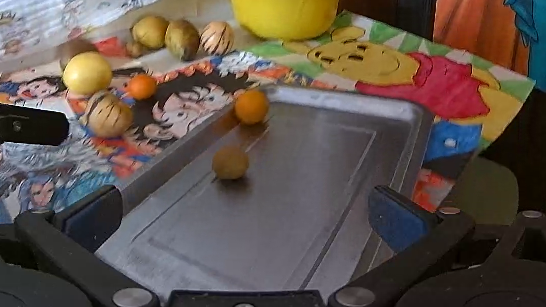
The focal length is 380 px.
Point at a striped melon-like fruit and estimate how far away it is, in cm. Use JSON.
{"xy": [216, 36], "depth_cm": 53.4}
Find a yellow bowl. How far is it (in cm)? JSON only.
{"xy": [301, 11], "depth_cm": 54.4}
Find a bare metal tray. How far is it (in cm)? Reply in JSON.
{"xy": [290, 229], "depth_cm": 24.7}
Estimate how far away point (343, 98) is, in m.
0.394
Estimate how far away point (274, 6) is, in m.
0.542
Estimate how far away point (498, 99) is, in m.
0.408
